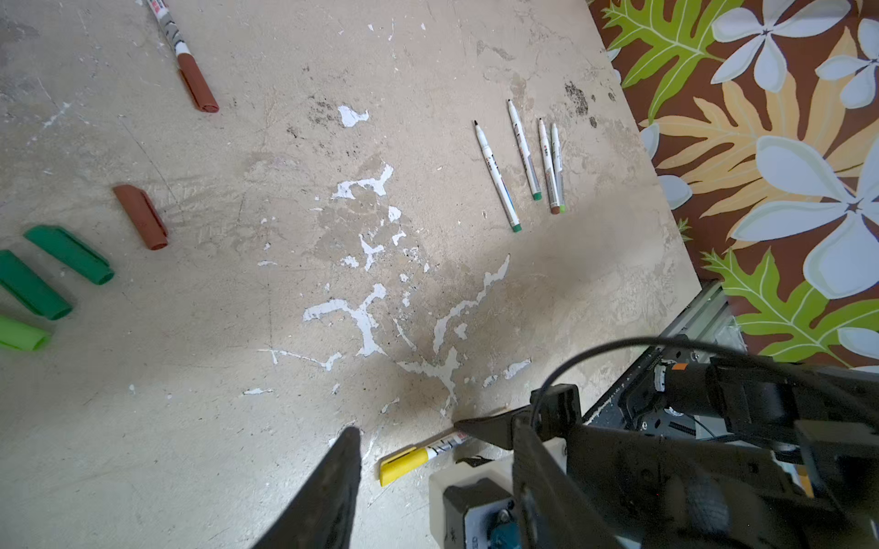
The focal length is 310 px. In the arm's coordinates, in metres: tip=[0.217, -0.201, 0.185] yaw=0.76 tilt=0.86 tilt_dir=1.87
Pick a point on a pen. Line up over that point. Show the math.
Pen: at (514, 113)
Going straight down, the gripper lands at: (332, 400)
Error right in the image: about 0.199 m
Error up in the image: about 0.321 m
Image right, in the arm's axes = (cos(yaw), sin(yaw)) = (cos(0.76), sin(0.76)) = (0.725, 0.689)
Image up, in the arm's axes = (-sin(yaw), cos(yaw)) = (-0.689, 0.725)
Move = error right * image right + error up * image up = 0.199 * (0.725, 0.689) + 0.321 * (-0.689, 0.725) = (-0.077, 0.370) m
New position = tip + move = (0.217, -0.201) + (-0.077, 0.370) = (0.140, 0.169) m
Distance to move = sqrt((-0.077)^2 + 0.370^2) = 0.378 m
Lined up already (within 0.02 m)? 0.378 >= 0.02, so no
